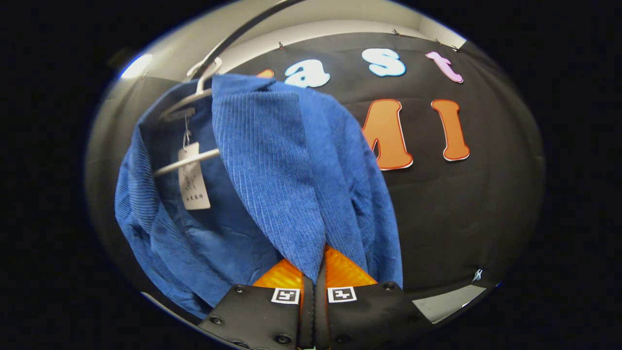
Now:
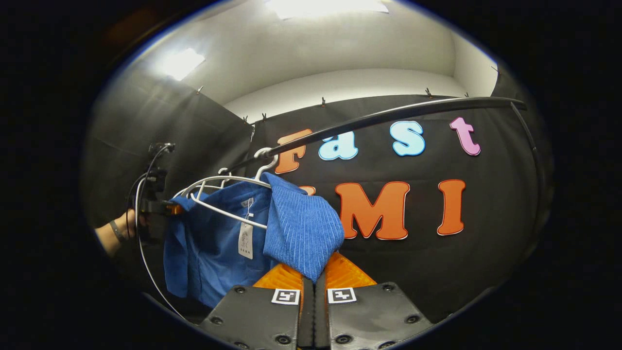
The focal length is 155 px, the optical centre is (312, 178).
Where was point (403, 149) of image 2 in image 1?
[381, 70]
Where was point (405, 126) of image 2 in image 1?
[378, 52]
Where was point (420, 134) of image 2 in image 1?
[396, 58]
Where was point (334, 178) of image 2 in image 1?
hidden
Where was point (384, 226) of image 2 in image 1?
[382, 152]
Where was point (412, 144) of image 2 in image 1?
[391, 66]
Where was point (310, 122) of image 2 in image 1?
[270, 64]
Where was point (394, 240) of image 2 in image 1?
[399, 170]
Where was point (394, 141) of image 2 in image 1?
[370, 64]
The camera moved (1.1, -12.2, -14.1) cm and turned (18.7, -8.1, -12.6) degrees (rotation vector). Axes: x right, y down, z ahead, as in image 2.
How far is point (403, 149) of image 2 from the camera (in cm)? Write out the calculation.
In image 1: (381, 70)
Lens distortion: too large to triangulate
Depth by eye ~ 73.5 cm
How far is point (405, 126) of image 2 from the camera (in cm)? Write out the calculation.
In image 1: (378, 52)
Lens distortion: too large to triangulate
Depth by eye ~ 77.2 cm
